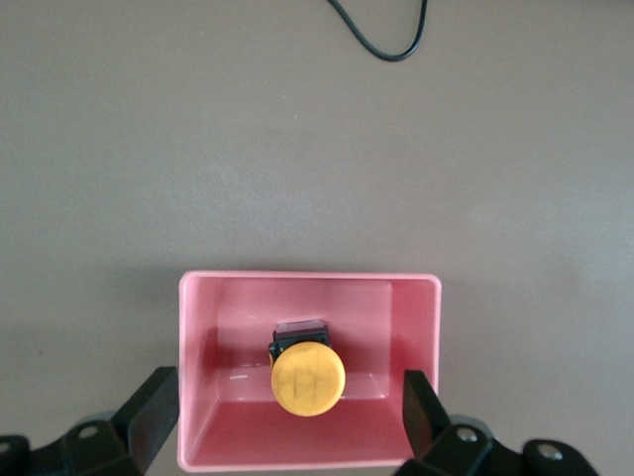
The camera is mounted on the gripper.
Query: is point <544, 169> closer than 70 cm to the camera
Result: yes
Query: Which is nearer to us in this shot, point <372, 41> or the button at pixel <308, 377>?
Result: button at pixel <308, 377>
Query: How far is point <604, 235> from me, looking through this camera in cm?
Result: 30.4
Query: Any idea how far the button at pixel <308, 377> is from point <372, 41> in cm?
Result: 24.1
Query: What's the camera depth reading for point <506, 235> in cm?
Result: 29.6
